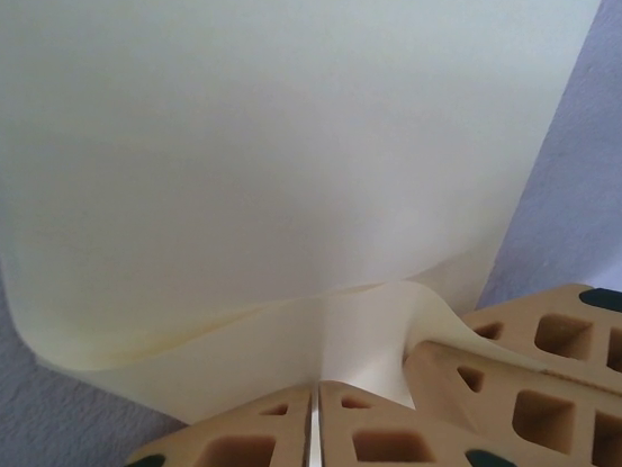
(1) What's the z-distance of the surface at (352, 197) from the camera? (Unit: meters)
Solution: 0.074 m
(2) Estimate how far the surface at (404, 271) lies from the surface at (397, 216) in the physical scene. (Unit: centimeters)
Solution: 1.4 cm
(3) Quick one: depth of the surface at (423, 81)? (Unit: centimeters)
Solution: 7.2 cm
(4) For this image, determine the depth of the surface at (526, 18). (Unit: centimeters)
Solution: 8.0 cm
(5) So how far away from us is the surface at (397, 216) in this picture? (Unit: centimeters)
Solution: 8.3 cm
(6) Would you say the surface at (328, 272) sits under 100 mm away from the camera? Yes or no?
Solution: yes
